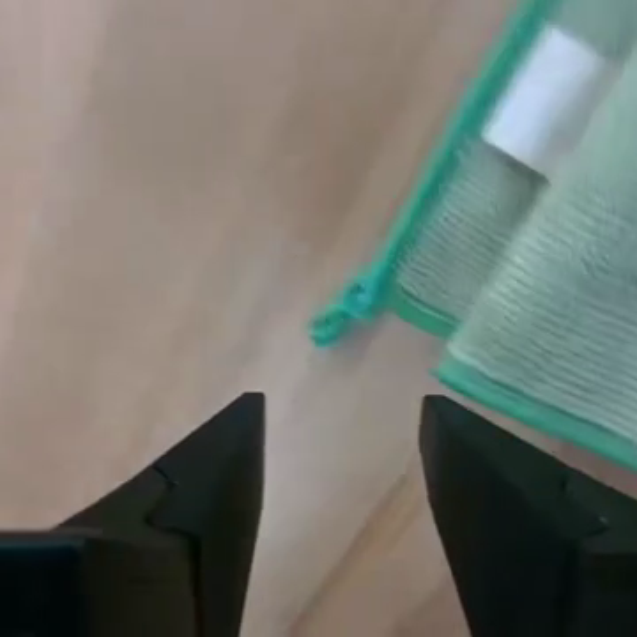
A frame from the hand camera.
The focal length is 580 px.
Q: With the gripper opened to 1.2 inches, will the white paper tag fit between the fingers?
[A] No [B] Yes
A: [B]
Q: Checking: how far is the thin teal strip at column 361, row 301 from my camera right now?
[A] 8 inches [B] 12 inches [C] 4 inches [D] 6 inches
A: [D]
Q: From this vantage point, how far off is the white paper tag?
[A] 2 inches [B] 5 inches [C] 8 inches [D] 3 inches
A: [B]
